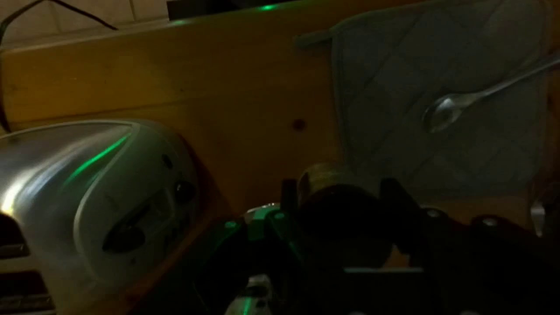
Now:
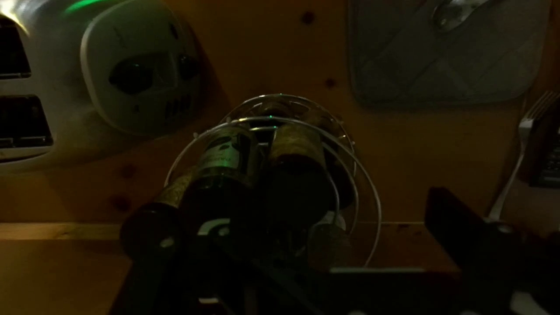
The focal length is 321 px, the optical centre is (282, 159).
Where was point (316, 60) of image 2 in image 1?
[311, 161]
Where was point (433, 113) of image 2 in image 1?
[437, 203]
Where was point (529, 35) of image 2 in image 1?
[527, 126]
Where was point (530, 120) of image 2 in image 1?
[541, 205]
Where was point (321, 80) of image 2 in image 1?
hidden
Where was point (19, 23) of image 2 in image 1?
[16, 217]
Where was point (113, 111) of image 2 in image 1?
[109, 274]
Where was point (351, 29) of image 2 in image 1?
[343, 133]
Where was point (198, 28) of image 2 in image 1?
[194, 141]
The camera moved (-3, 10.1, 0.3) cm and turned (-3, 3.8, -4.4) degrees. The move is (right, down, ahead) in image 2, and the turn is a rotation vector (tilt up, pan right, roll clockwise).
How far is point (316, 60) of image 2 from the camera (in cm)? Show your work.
Same point in image 1: (311, 161)
Lens distortion: small
With the camera's turn undone = (311, 161) rotated by (3, -3.8, 4.4) degrees = (290, 146)
Parallax in y = 146 - 60 = 86 px
Pixels from centre = 146 - 159 = -13 px
Depth = (focal length * move down - pixels from centre * move ahead) / parallax = (321 * 10.1 - (-13) * 0.3) / 86 = (3242.1 - (-3.9)) / 86 = 3246 / 86 = 37.7 cm
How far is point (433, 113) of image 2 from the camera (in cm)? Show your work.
Same point in image 1: (437, 203)
Lens distortion: small
With the camera's turn undone = (437, 203) rotated by (3, -3.8, 4.4) degrees = (408, 196)
Parallax in y = 196 - 113 = 83 px
Pixels from centre = 196 - 159 = 37 px
Depth = (focal length * move down - pixels from centre * move ahead) / parallax = (321 * 10.1 - 37 * 0.3) / 83 = (3242.1 - 11.1) / 83 = 3231 / 83 = 38.9 cm
